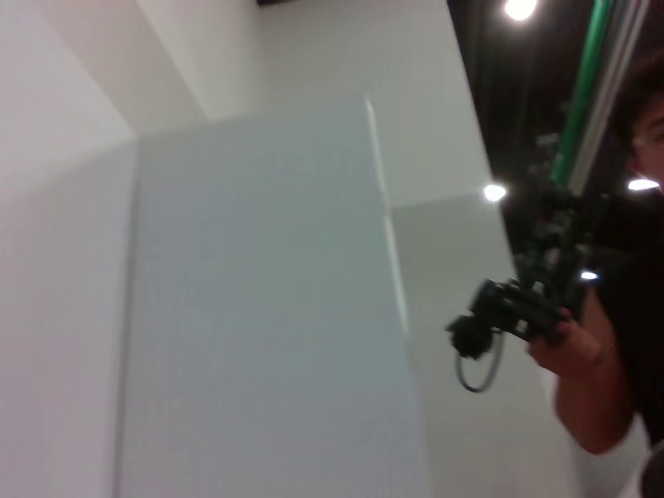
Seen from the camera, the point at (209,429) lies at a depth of 78 cm.
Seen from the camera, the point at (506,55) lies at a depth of 546 cm.
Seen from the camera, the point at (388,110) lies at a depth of 236 cm.
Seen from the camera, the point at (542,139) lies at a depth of 595 cm.
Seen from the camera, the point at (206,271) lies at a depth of 89 cm.
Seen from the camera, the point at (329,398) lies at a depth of 76 cm.
